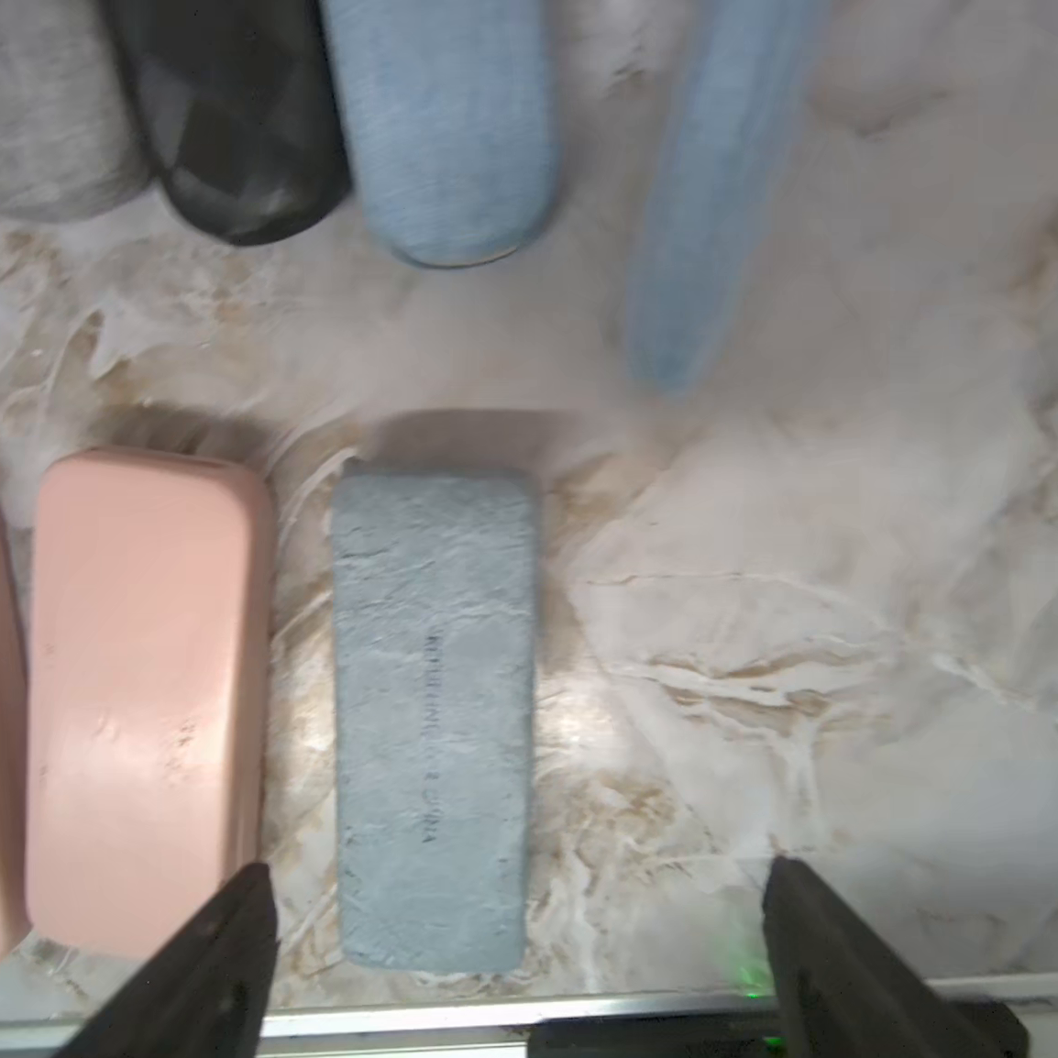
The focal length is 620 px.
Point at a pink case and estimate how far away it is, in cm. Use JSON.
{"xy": [156, 530], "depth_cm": 19.3}
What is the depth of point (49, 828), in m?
0.21
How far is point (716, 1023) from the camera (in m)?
0.25
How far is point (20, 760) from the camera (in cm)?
22.4
